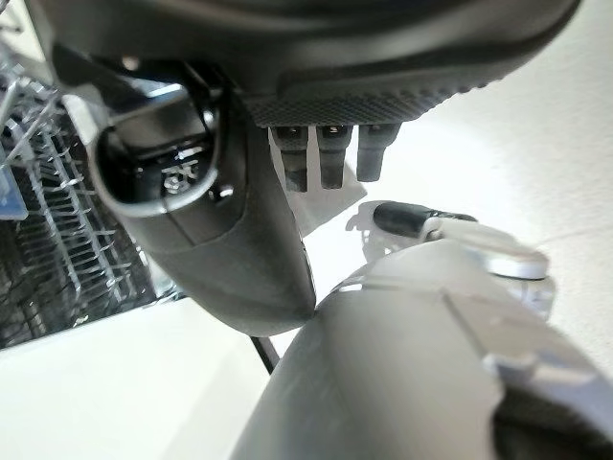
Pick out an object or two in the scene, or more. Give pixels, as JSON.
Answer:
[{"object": "rack", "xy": [38, 192]}]

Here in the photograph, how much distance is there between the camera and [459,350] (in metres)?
0.08

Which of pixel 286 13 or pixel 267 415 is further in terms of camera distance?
pixel 267 415

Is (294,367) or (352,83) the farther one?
(294,367)

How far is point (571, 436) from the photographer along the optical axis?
72mm

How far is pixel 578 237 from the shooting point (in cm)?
54.1

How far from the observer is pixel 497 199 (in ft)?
1.86

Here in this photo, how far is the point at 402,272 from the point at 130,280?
1.851 ft

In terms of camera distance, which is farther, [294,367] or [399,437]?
[294,367]

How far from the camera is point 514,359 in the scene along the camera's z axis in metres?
0.08

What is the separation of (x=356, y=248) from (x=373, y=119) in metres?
0.56

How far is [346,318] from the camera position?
0.09 metres

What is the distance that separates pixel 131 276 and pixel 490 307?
59.0 cm

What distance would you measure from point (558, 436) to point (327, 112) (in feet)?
0.33

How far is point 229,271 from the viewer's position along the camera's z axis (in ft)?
0.23

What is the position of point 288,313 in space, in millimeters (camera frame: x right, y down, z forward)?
(-6, 24, 94)

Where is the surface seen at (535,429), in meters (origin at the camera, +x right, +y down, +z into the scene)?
(0.059, 0.049, 0.073)

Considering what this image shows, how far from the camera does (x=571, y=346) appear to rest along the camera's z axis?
0.315 feet
